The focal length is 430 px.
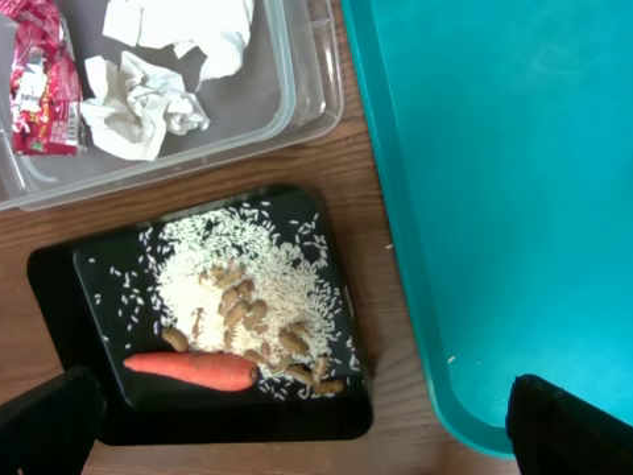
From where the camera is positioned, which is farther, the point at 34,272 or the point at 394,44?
the point at 34,272

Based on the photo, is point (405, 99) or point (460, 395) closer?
point (405, 99)

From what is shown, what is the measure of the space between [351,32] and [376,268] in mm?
156

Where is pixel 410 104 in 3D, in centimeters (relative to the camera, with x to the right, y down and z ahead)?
(6.0, -8.4, 27.3)

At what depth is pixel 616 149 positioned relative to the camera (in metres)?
0.246

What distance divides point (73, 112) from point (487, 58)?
30.0 cm

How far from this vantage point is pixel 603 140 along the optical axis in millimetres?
247

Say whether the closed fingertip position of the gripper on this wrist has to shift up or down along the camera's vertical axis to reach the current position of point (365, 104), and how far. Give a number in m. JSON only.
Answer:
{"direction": "up", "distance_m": 0.117}

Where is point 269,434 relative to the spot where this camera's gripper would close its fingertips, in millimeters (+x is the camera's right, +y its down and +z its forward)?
(-34, 123, 243)

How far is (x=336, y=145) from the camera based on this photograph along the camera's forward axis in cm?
29.5

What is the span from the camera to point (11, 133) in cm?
36.1

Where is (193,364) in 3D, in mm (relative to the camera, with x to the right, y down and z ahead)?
(-103, 106, 353)

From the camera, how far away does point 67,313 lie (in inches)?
14.96

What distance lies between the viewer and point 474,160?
10.62 inches

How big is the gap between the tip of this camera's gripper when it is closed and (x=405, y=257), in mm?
201

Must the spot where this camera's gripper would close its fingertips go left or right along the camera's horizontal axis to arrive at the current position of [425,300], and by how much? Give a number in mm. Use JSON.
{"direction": "right", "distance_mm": 77}

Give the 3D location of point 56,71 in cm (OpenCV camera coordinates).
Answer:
(-19.7, -12.5, 31.7)

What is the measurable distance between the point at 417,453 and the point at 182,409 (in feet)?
0.689

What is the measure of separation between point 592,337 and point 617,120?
13.2 cm

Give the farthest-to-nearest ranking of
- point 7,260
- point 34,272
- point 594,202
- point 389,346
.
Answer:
1. point 7,260
2. point 34,272
3. point 389,346
4. point 594,202

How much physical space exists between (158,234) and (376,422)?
9.16 inches

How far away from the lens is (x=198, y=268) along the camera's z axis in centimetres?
34.7

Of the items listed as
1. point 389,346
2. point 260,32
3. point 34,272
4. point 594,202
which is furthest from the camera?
point 34,272

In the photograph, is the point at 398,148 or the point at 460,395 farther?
the point at 460,395

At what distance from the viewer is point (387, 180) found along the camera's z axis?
10.83 inches

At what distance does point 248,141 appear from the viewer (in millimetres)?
303

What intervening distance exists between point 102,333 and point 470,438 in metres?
0.329
